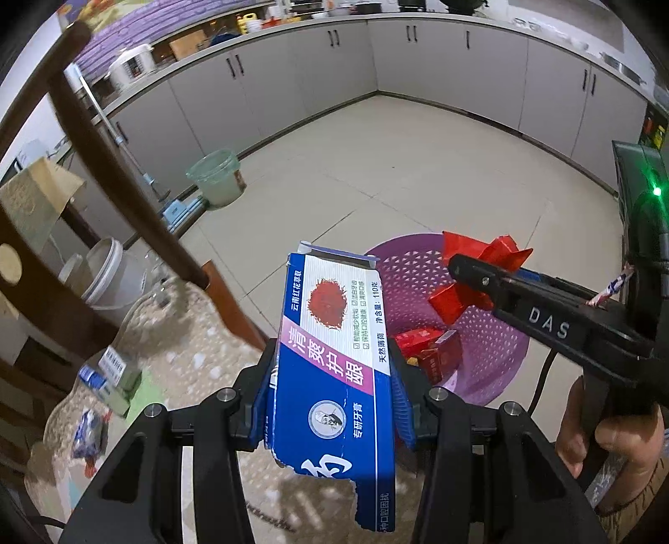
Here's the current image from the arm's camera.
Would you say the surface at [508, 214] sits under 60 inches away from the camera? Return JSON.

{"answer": true}

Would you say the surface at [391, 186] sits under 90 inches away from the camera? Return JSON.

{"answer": true}

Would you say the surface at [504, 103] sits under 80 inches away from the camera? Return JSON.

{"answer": true}

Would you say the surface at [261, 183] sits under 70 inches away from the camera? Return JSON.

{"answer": true}

